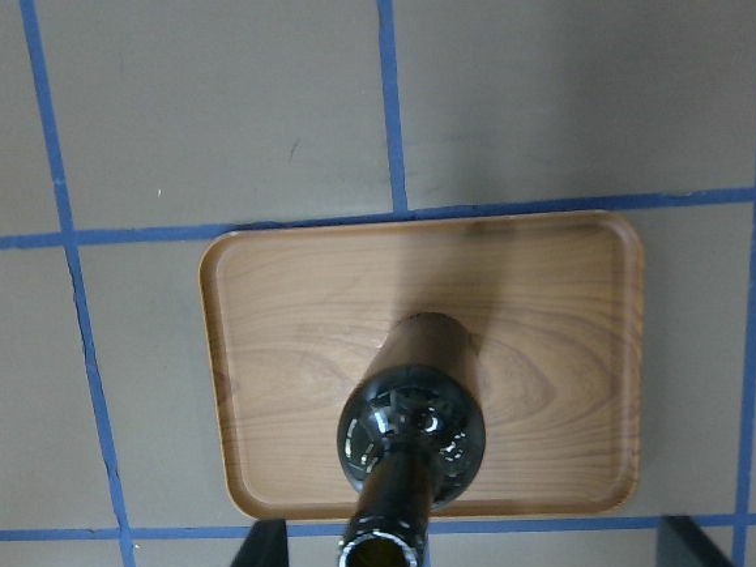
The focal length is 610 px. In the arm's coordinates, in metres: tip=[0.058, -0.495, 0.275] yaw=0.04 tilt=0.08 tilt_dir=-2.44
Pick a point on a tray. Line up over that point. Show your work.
Tray: pixel (303, 303)
Going straight down, the gripper lands at: (466, 391)
Gap right in the picture ≈ -0.117 m
Gap up in the picture ≈ 0.022 m
Picture right, in the arm's axes = (cos(yaw), sin(yaw)) = (cos(0.04), sin(0.04)) = (0.999, 0.040)
Picture up, in the arm's axes = (-sin(yaw), cos(yaw)) = (-0.040, 0.999)
Move = gap right × picture right + gap up × picture up = -0.117 × (0.999, 0.040) + 0.022 × (-0.040, 0.999) = (-0.118, 0.017) m
New position = tip + move = (0.058, -0.495) + (-0.118, 0.017) = (-0.060, -0.478) m
Distance to move = √((-0.118)² + 0.017²) = 0.119 m
Lined up before the move (within 0.02 m)? 0.119 ≥ 0.02, so no
